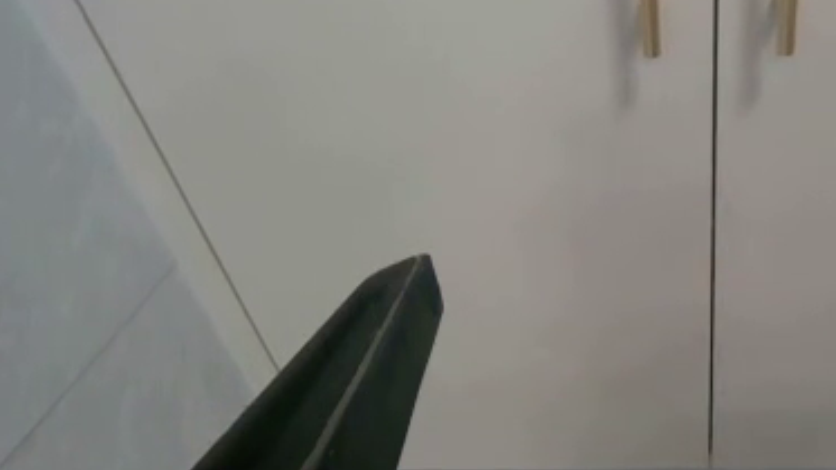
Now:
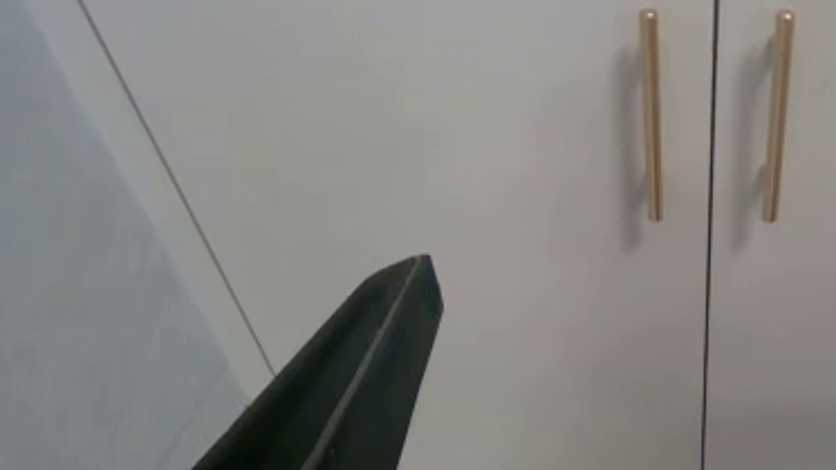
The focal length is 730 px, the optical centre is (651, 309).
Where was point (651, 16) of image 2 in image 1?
out of view
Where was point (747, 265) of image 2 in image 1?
[759, 126]
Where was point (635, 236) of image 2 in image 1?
[630, 91]
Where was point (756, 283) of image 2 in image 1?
[770, 149]
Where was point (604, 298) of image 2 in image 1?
[596, 173]
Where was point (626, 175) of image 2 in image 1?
[618, 9]
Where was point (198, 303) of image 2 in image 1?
[140, 191]
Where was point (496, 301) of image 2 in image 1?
[474, 179]
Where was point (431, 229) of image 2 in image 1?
[397, 87]
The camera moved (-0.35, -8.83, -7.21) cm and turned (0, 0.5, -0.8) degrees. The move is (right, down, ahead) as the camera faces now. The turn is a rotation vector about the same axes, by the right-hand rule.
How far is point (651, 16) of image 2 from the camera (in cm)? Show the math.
Match in image 1: out of view, so can't triangulate
Depth by eye ≈ 40.3 cm
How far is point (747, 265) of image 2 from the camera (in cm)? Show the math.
Match in image 1: (759, 126)
Lens distortion: small
Corrected for the turn = (759, 126) rotated by (0, -0.5, 0.8) degrees = (755, 128)
Disparity in y = 128 − 265 = -137 px
Pixels from centre = 128 − 309 = -181 px
Depth = (focal length × move down − pixels from centre × move ahead) / disparity = (730 × (-8.83) − (-181) × (-7.21)) / (-137) = (-6445.9 − 1305.01) / (-137) = -7750.91 / (-137) = 56.6 cm
